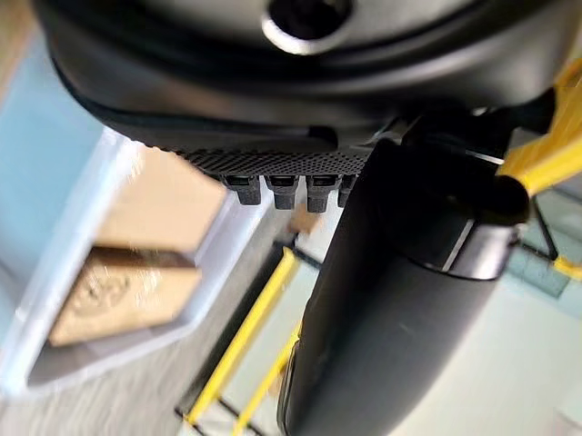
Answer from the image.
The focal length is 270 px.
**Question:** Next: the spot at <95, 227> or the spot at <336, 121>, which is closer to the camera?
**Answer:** the spot at <336, 121>

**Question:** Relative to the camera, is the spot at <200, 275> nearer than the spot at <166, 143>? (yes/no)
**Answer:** no

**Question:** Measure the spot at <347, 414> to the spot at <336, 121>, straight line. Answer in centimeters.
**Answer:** 7.0 cm

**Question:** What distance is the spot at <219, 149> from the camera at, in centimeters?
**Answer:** 7.0 cm

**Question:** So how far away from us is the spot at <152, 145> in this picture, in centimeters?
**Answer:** 6.6 cm

